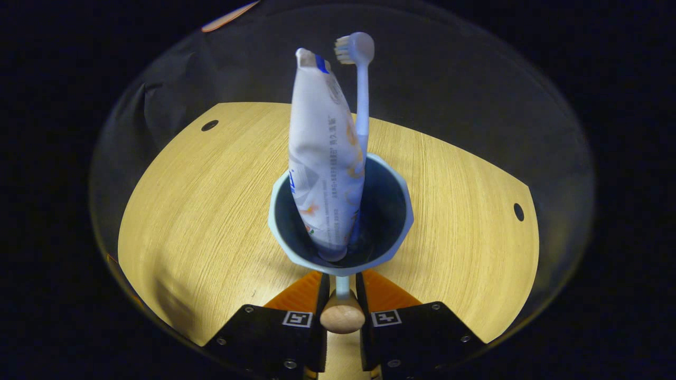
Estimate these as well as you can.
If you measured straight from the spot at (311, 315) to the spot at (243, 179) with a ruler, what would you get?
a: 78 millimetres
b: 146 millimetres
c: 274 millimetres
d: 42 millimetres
c: 274 millimetres
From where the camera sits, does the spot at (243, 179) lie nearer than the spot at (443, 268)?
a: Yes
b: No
b: No
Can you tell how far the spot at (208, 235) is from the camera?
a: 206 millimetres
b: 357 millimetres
a: 206 millimetres
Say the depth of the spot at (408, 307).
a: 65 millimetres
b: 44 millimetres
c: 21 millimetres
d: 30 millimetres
a: 65 millimetres
